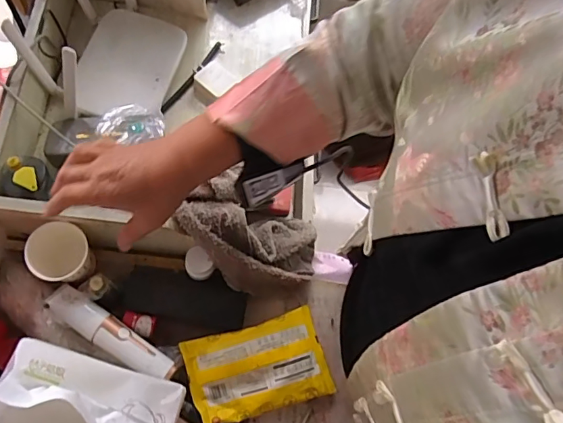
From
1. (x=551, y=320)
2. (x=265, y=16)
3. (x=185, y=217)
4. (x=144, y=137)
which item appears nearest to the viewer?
(x=551, y=320)

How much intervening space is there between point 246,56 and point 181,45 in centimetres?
10.1

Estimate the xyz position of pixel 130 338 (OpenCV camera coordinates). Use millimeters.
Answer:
(-176, 148, 528)

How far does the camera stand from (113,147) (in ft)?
1.509

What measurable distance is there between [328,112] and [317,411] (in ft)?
1.193

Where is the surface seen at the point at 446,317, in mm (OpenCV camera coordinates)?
(89, 58, 274)

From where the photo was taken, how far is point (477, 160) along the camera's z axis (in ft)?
0.855

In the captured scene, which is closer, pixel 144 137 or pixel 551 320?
pixel 551 320

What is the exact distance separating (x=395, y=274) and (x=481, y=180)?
84mm

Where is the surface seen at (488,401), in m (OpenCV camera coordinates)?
(0.102, 0.095, 0.251)

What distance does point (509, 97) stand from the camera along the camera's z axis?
9.91 inches

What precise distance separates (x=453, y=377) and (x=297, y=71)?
0.874ft

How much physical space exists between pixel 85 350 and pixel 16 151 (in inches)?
12.09

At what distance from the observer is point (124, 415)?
0.427m

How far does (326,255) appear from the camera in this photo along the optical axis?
66.1 centimetres

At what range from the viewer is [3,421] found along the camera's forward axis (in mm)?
396

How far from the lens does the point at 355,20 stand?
1.338ft

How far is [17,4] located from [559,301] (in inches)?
31.97

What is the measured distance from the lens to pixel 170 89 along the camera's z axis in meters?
0.682

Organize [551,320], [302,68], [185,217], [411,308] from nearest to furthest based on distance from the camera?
[551,320]
[411,308]
[302,68]
[185,217]

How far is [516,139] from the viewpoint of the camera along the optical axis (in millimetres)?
247

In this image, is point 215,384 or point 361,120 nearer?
point 361,120
